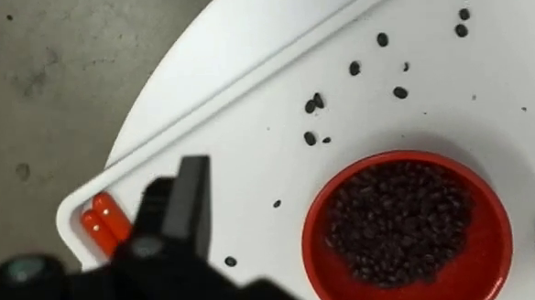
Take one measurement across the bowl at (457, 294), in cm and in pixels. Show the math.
Actual span ~ 16.8 cm
Opposite edges: (301, 243), (511, 239)
Apparent span = sqrt((511 - 301)**2 + (243 - 239)**2) = 210 px
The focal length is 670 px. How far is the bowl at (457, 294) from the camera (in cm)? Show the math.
Distance from the camera = focal length * actual span / apparent span = 670 * 16.8 / 210 = 53.6 cm
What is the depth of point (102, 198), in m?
0.62
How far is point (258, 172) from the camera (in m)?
0.60
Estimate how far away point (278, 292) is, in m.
0.10
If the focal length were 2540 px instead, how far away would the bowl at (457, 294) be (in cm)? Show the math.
Distance from the camera = focal length * actual span / apparent span = 2540 * 16.8 / 210 = 203.2 cm
